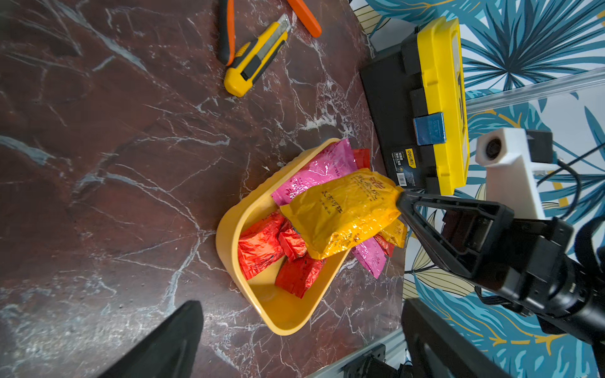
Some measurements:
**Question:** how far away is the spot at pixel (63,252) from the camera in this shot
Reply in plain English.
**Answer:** The camera is separated from the spot at pixel (63,252) by 16.3 centimeters.

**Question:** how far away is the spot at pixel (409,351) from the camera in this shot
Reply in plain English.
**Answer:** The camera is separated from the spot at pixel (409,351) by 9.0 centimeters.

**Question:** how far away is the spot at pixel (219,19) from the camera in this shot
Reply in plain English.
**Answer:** The camera is separated from the spot at pixel (219,19) by 24.7 centimeters.

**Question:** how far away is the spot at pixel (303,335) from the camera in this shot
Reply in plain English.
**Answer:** The camera is separated from the spot at pixel (303,335) by 35.6 centimeters.

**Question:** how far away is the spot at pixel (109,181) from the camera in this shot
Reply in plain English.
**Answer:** The camera is separated from the spot at pixel (109,181) by 18.2 centimeters.

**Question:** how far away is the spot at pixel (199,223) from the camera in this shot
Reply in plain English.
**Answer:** The camera is separated from the spot at pixel (199,223) by 23.7 centimeters.

